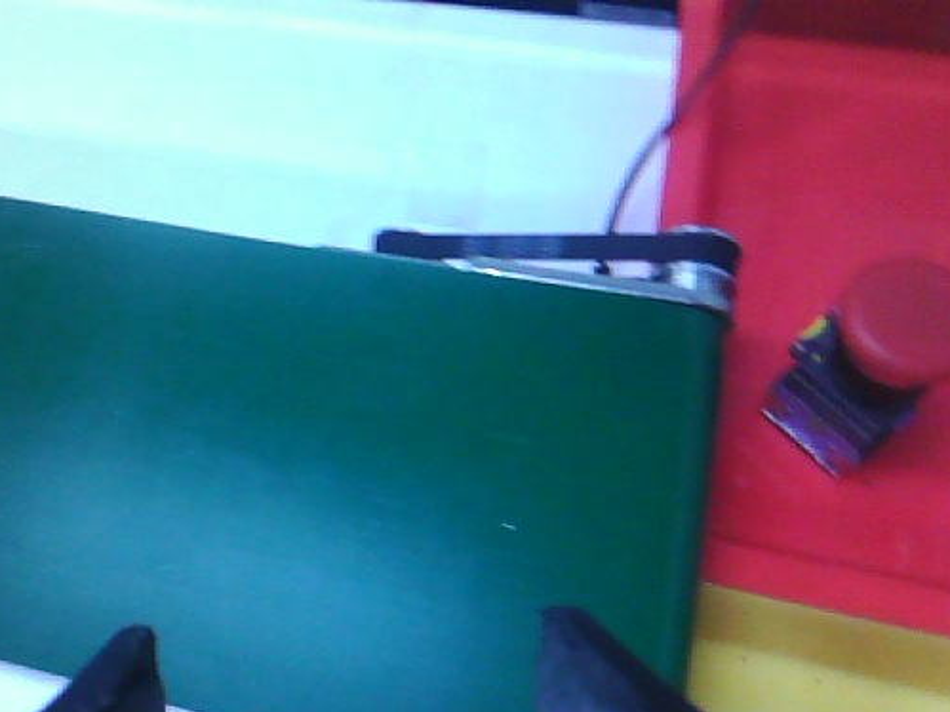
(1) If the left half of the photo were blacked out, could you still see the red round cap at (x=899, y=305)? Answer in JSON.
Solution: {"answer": "yes"}
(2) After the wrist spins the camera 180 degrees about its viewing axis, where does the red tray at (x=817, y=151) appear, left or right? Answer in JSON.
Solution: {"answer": "left"}
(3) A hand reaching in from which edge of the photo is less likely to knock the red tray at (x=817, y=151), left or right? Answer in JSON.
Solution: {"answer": "left"}
